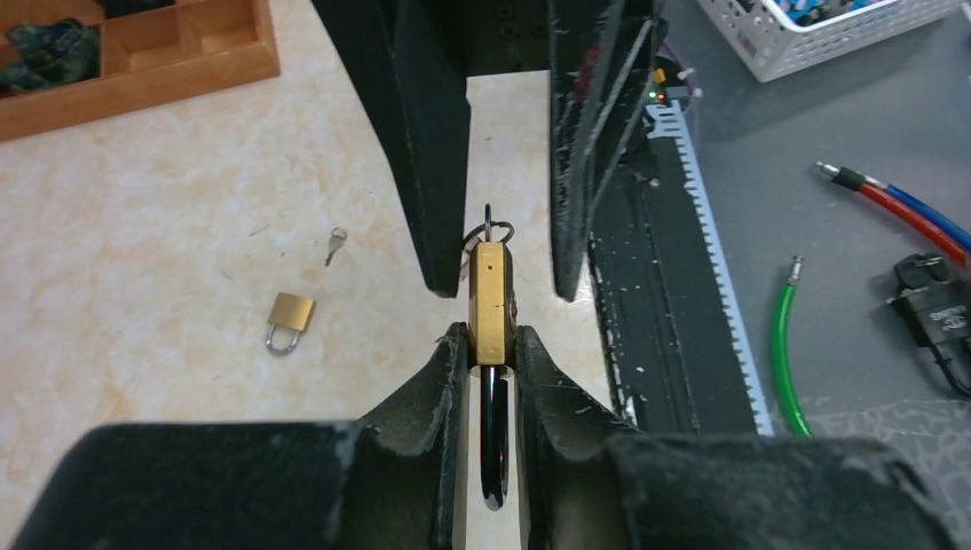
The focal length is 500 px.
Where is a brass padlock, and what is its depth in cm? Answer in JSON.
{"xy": [291, 314], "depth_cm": 46.4}
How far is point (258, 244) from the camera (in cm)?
50.4
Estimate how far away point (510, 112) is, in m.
0.560
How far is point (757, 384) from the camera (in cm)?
44.4
